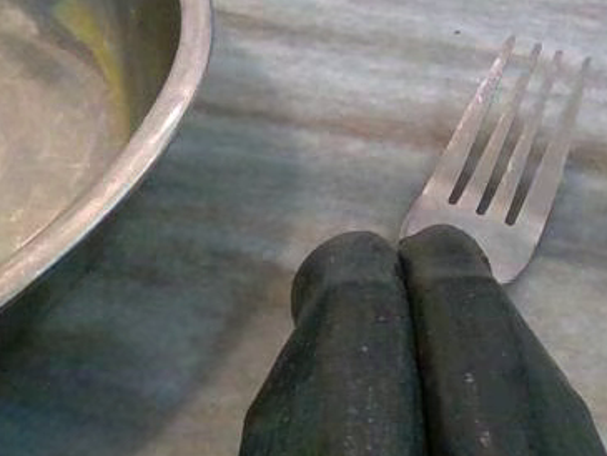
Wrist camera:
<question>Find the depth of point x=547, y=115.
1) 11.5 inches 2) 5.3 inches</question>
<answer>2)</answer>
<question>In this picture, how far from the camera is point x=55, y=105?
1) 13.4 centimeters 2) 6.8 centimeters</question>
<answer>1)</answer>
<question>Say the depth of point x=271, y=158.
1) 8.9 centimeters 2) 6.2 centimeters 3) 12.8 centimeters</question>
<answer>3)</answer>
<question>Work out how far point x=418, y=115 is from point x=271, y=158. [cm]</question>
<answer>3.1 centimeters</answer>
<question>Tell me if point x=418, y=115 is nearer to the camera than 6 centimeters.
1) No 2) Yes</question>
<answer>1)</answer>
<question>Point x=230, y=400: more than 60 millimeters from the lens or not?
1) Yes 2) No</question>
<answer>1)</answer>
